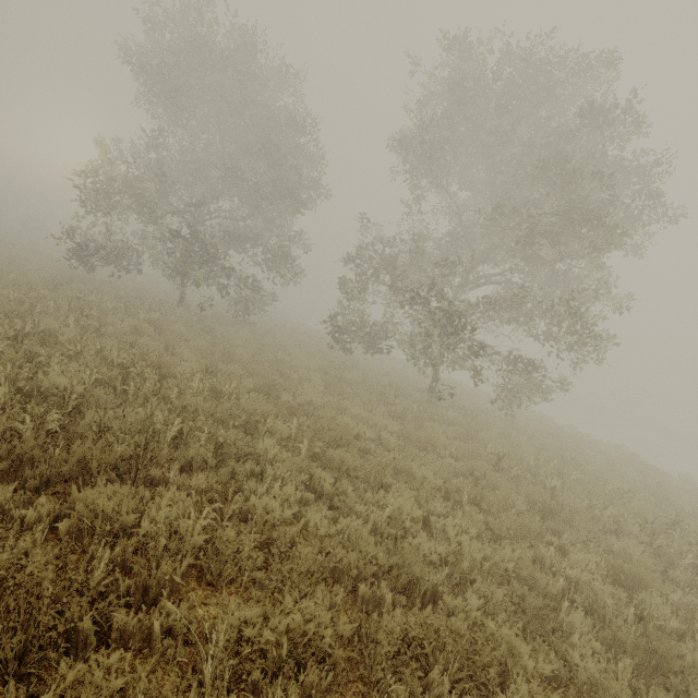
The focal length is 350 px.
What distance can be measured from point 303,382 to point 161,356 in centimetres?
446

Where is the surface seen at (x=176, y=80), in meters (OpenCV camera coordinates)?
(-7.89, -12.26, 15.92)

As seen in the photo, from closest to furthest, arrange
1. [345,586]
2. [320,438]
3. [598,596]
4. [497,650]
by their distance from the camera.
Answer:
1. [497,650]
2. [345,586]
3. [598,596]
4. [320,438]

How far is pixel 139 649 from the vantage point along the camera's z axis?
2602 mm

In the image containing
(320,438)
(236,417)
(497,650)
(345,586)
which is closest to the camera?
(497,650)

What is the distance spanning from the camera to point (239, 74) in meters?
15.6

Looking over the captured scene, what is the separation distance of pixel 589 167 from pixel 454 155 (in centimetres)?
576

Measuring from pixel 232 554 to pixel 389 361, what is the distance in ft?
73.7

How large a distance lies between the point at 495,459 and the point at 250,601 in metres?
6.81

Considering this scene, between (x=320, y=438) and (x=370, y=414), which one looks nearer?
(x=320, y=438)

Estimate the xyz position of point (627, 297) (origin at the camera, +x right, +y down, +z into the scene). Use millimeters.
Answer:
(8090, -1504, 10133)

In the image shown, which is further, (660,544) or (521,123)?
(521,123)

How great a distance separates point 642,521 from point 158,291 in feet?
85.0

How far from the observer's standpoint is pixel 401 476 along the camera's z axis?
20.4 ft

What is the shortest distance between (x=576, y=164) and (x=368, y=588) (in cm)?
1307

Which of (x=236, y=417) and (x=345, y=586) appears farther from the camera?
(x=236, y=417)

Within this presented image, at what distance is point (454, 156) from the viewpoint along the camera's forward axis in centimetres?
1408

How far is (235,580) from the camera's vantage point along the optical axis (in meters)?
3.29

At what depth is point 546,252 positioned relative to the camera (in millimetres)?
10492

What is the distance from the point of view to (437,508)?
221 inches

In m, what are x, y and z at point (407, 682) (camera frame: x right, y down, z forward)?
(0.48, 2.74, 2.87)

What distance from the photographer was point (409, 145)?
44.2 feet

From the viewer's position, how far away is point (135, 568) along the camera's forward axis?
2.85 metres
